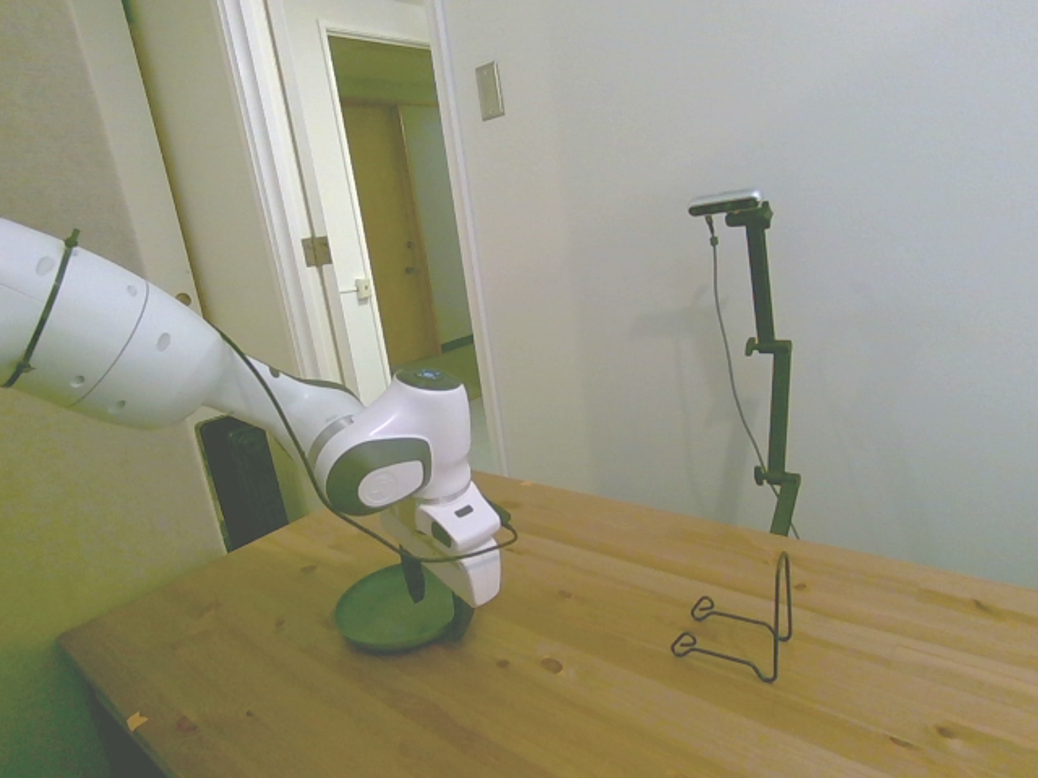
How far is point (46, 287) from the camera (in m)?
0.407
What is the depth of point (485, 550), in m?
0.702
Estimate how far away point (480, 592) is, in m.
0.703
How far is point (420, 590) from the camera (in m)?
0.848
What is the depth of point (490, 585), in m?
0.711
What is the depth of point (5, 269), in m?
0.393
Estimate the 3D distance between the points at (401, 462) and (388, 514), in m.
0.213
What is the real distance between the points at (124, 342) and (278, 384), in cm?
21.7
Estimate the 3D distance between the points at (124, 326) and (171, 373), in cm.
4.4
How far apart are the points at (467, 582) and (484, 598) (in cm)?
2.6
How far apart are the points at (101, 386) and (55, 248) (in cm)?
9.5
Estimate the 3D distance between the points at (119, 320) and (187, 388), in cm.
6.7
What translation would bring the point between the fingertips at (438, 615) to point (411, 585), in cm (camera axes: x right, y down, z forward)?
-3.8, -3.5, 1.0
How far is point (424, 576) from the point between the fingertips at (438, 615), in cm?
5.3
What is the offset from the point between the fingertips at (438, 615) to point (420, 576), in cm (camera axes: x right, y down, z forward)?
-2.5, -4.8, 1.0
